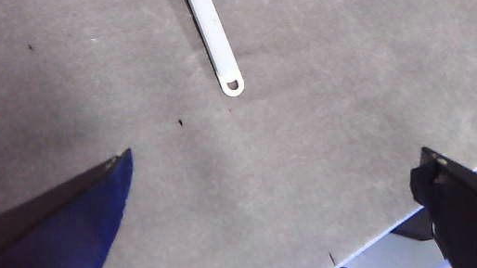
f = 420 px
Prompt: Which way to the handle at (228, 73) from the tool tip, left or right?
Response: left

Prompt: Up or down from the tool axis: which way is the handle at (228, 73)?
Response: down

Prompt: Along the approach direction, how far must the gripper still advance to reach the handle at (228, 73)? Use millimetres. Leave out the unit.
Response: 223

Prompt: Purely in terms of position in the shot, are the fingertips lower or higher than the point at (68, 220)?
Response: higher

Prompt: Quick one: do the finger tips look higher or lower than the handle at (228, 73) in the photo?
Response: lower

